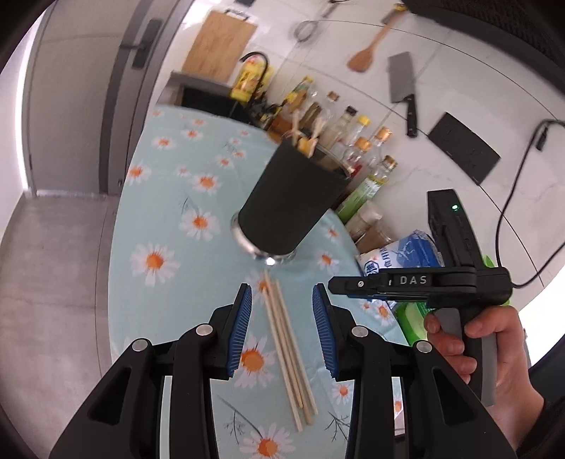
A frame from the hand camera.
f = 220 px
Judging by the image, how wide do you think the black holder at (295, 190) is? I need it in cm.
9.8 cm
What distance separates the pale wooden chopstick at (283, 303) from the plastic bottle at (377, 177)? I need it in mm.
365 mm
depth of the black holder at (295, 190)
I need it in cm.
25.6 cm
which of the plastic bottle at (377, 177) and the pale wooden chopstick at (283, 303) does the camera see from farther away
The plastic bottle
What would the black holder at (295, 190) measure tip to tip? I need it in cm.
19.7 cm
